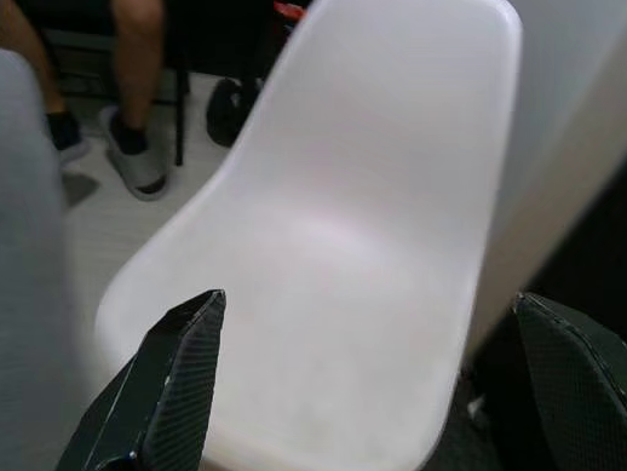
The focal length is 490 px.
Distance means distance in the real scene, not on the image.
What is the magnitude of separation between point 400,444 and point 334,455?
0.243 feet

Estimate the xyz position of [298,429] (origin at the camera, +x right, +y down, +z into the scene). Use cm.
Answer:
(-1.6, 20.5, 51.3)

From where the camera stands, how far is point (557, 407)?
91 mm

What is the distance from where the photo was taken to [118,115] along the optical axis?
3.373 ft

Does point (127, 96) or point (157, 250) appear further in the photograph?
point (127, 96)

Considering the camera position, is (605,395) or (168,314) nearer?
(605,395)

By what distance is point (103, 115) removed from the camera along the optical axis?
104.2 cm

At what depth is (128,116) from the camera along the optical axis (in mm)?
996

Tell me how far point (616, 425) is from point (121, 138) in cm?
109.2

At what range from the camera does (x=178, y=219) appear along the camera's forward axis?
2.023 ft

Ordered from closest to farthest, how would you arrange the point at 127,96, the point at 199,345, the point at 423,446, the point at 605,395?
the point at 605,395
the point at 199,345
the point at 423,446
the point at 127,96

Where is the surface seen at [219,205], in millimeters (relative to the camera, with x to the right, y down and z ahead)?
(-126, -41, 662)

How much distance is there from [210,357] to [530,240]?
2.561ft

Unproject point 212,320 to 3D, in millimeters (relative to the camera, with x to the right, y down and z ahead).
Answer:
(-22, 18, 106)

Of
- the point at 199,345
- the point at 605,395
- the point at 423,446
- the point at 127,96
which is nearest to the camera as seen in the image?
the point at 605,395

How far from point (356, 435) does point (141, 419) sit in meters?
0.492

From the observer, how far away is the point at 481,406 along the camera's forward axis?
0.948 metres

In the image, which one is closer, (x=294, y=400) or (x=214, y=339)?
(x=214, y=339)

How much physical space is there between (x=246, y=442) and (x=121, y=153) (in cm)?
76.4

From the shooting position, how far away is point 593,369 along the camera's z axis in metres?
0.079

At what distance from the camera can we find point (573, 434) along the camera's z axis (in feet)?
0.278

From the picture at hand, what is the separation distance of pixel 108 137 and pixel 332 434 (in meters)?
0.810

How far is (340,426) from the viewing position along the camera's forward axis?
525 millimetres
